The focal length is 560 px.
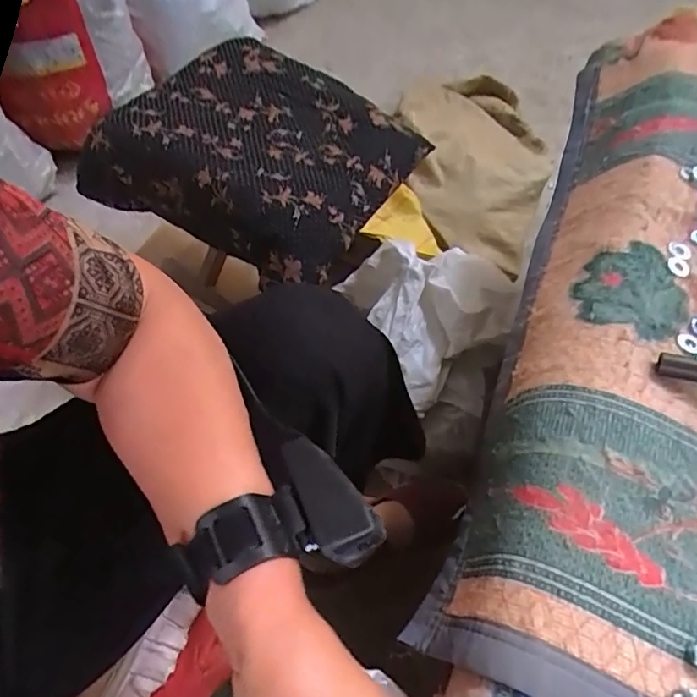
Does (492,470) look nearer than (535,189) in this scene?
Yes

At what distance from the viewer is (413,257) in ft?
2.409

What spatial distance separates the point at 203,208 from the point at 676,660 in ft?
2.045

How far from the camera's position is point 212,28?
1.052 metres

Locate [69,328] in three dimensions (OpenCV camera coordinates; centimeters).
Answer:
(-14.5, -1.0, 29.0)

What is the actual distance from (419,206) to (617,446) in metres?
0.727

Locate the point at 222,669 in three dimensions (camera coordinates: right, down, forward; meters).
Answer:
(-0.104, 0.265, 0.462)

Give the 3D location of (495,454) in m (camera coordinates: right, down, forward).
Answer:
(0.106, 0.076, 0.403)

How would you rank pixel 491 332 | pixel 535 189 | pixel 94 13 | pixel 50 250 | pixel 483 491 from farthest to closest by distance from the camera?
pixel 535 189, pixel 94 13, pixel 491 332, pixel 483 491, pixel 50 250

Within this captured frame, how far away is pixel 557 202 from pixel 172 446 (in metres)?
0.460

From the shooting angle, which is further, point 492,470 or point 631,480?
point 492,470

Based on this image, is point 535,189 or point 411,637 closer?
point 411,637

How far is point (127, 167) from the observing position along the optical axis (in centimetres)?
69.7

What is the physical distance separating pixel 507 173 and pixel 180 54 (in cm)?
66.8

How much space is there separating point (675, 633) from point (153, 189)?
0.682 meters

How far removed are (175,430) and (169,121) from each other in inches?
21.19

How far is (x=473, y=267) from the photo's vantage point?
2.728ft

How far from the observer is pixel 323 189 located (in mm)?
687

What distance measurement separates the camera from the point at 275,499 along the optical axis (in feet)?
0.975

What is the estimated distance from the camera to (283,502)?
29.5 cm

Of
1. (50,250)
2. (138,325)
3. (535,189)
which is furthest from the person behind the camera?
(535,189)

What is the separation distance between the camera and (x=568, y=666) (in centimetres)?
29.2

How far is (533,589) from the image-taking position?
12.24 inches
